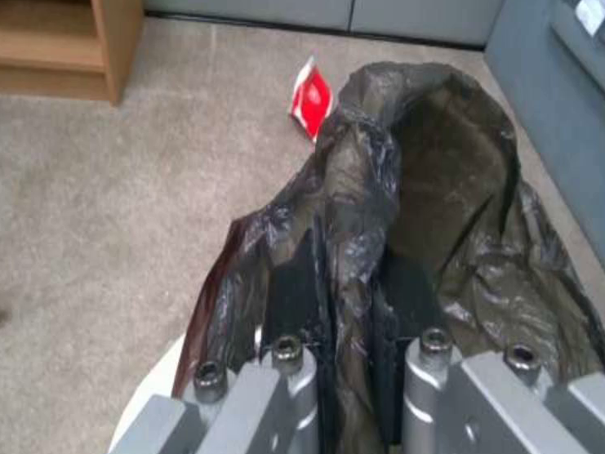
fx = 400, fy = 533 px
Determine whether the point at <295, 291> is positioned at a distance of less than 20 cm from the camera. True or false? True.
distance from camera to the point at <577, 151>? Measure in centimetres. 83.6 cm.
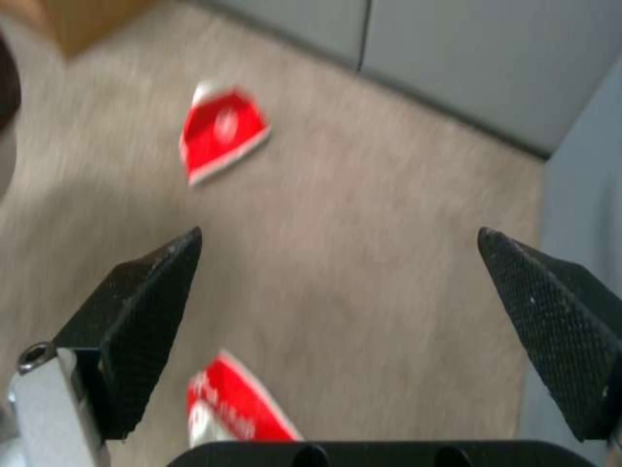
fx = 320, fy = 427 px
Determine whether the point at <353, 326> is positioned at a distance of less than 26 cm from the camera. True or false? False.
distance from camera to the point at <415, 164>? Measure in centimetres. 62.3 cm.
